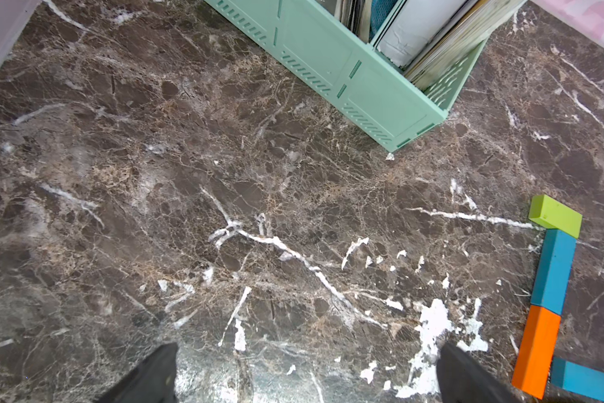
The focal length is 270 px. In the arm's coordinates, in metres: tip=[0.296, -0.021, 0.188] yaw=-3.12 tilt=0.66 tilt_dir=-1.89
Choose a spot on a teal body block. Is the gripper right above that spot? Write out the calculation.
Teal body block: at (576, 378)
Spot straight below the gripper: (261, 290)
Error right in the picture ≈ 0.353 m
Error up in the picture ≈ -0.099 m
Picture right, in the arm's axes = (cos(yaw), sin(yaw)) = (cos(-3.12), sin(-3.12)) = (-1.000, -0.022)
Picture up, in the arm's axes = (-sin(yaw), cos(yaw)) = (0.022, -1.000)
Move = error right × picture right + error up × picture up = 0.353 × (-1.000, -0.022) + (-0.099) × (0.022, -1.000) = (-0.355, 0.091) m
Goal = tip + move = (0.296, -0.021) + (-0.355, 0.091) = (-0.059, 0.070) m
Distance to move = √((-0.355)² + 0.091²) = 0.366 m
Lined up (within 0.02 m)? 0.366 ≥ 0.02, so no
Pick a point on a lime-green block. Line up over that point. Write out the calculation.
Lime-green block: at (552, 215)
Spot straight below the gripper: (261, 290)
Error right in the picture ≈ 0.342 m
Error up in the picture ≈ 0.075 m
Picture right, in the arm's axes = (cos(yaw), sin(yaw)) = (cos(-3.12), sin(-3.12)) = (-1.000, -0.022)
Picture up, in the arm's axes = (-sin(yaw), cos(yaw)) = (0.022, -1.000)
Move = error right × picture right + error up × picture up = 0.342 × (-1.000, -0.022) + 0.075 × (0.022, -1.000) = (-0.340, -0.083) m
Goal = tip + move = (0.296, -0.021) + (-0.340, -0.083) = (-0.044, -0.104) m
Distance to move = √((-0.340)² + (-0.083)²) = 0.350 m
Already lined up (within 0.02 m)? 0.350 ≥ 0.02, so no
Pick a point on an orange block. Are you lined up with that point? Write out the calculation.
Orange block: at (541, 330)
Spot straight below the gripper: (261, 290)
Error right in the picture ≈ 0.312 m
Error up in the picture ≈ -0.048 m
Picture right, in the arm's axes = (cos(yaw), sin(yaw)) = (cos(-3.12), sin(-3.12)) = (-1.000, -0.022)
Picture up, in the arm's axes = (-sin(yaw), cos(yaw)) = (0.022, -1.000)
Move = error right × picture right + error up × picture up = 0.312 × (-1.000, -0.022) + (-0.048) × (0.022, -1.000) = (-0.313, 0.041) m
Goal = tip + move = (0.296, -0.021) + (-0.313, 0.041) = (-0.017, 0.020) m
Distance to move = √((-0.313)² + 0.041²) = 0.316 m
Lined up (within 0.02 m)? 0.316 ≥ 0.02, so no
